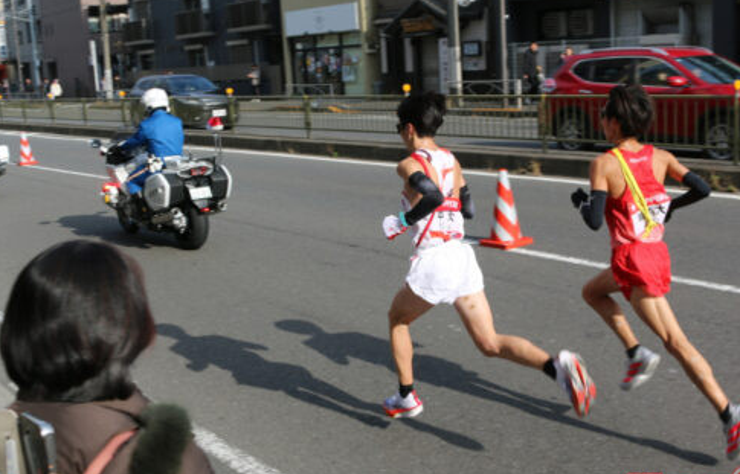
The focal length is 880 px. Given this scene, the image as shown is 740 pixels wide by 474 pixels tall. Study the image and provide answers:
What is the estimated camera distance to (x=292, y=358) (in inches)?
217

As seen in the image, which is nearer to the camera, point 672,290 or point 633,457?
point 633,457

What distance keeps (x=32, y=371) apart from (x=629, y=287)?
9.90 feet

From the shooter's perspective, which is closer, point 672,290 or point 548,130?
point 672,290

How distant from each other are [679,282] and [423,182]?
3.52 metres

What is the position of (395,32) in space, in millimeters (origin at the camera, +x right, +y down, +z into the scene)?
(1032, -8152, 35157)

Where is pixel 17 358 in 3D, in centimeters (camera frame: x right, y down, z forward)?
(-71, 25, 176)

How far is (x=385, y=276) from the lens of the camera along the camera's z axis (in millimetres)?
7419

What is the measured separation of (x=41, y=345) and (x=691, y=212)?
346 inches

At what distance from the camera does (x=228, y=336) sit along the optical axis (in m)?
6.03

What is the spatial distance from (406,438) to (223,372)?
4.95ft

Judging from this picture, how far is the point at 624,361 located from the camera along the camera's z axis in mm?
5131

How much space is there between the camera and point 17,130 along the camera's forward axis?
1159 inches

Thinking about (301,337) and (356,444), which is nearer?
(356,444)

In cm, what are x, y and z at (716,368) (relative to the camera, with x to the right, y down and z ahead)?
(192, 73, 497)

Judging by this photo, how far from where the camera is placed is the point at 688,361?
3929 millimetres

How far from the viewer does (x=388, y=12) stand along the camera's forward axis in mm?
35885

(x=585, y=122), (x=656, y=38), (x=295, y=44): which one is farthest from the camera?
(x=295, y=44)

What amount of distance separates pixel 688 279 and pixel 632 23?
22.1 m

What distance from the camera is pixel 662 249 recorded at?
163 inches

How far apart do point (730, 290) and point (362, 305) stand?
2679 millimetres

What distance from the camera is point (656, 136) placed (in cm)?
1244

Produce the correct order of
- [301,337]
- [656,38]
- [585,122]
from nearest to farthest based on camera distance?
[301,337], [585,122], [656,38]
